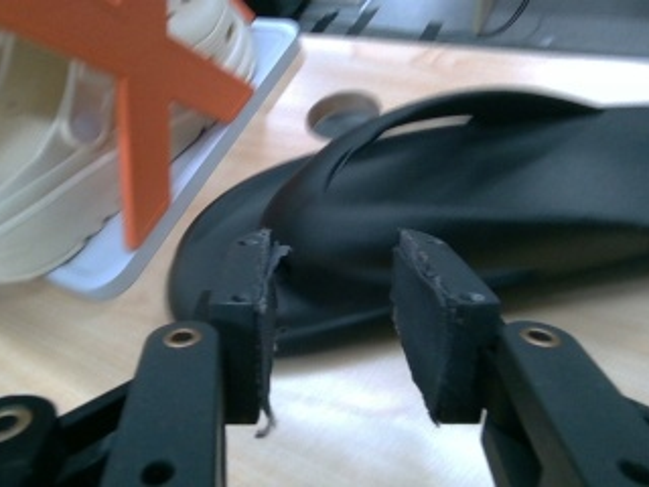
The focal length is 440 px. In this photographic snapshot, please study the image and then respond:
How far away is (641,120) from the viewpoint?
0.22 meters

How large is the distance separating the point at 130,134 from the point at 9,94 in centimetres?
10.9

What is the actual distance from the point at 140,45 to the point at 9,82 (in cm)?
11.1

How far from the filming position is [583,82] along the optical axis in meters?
0.28

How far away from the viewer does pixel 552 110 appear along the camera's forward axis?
224mm

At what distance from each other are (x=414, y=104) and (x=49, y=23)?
160mm

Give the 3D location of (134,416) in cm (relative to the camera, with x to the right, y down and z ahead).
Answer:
(-2.4, 2.2, 5.4)

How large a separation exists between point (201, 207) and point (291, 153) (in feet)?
0.22

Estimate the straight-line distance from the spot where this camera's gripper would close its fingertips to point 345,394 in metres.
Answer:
0.10

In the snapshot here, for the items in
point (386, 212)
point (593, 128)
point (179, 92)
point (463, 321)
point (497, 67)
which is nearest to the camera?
point (463, 321)

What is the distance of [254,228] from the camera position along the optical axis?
0.731 ft

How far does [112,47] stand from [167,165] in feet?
0.22

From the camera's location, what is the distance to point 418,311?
0.296ft

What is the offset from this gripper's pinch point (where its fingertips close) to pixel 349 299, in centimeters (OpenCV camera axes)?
(0.8, 1.5, 7.3)

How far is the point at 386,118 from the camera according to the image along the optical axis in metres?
0.20

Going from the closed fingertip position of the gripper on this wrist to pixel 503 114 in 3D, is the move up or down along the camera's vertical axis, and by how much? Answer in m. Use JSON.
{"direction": "up", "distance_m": 0.073}

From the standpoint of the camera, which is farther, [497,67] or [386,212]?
[497,67]

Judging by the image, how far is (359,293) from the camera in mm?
182

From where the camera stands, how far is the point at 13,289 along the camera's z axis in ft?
0.83

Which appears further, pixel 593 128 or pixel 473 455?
pixel 593 128

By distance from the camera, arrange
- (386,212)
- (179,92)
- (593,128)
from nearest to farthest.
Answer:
(386,212), (593,128), (179,92)

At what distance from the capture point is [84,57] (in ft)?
0.60

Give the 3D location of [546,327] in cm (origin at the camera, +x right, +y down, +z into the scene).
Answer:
(3.7, 1.4, 7.5)

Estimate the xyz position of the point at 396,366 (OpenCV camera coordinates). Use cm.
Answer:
(3.1, 5.3, 19.3)

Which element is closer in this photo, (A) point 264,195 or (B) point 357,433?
(B) point 357,433

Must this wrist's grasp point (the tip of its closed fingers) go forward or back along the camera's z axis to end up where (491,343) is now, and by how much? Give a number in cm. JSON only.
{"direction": "back", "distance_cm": 3.5}

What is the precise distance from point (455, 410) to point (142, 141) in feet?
0.66
